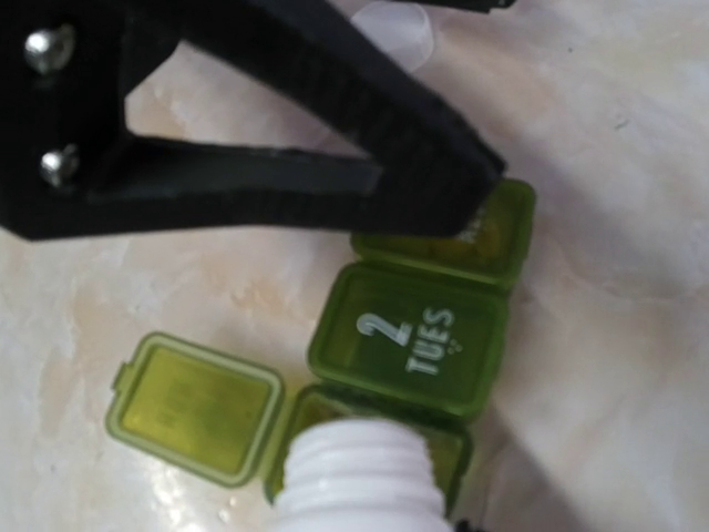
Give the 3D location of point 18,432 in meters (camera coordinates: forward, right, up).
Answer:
(0.157, -0.103, -0.052)

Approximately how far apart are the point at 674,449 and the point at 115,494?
142mm

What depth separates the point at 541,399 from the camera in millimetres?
129

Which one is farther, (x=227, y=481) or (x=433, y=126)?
(x=227, y=481)

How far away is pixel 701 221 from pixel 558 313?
50mm

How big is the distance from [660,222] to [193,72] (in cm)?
17.9

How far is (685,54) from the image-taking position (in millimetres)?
168

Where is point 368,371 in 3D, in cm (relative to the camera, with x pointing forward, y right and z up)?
(11.7, 0.4, -2.2)

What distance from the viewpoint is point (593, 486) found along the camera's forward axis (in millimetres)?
117

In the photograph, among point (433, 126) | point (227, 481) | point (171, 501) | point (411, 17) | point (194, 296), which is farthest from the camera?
point (411, 17)

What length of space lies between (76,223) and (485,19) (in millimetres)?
167

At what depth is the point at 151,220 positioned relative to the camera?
0.086m

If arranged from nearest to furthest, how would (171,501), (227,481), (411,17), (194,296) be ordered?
(227,481) → (171,501) → (194,296) → (411,17)

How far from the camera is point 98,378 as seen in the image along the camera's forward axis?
0.160m

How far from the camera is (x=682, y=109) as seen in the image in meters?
0.158

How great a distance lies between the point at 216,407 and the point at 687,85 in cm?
17.1

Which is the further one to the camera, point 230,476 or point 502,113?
point 502,113

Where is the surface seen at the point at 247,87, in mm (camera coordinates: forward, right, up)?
(206, -38, 67)

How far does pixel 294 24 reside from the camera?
0.203ft

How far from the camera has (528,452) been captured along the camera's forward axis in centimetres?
12.4

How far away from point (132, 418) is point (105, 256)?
2.93 inches

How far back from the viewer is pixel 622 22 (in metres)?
0.181

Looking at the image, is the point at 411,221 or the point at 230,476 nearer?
the point at 411,221
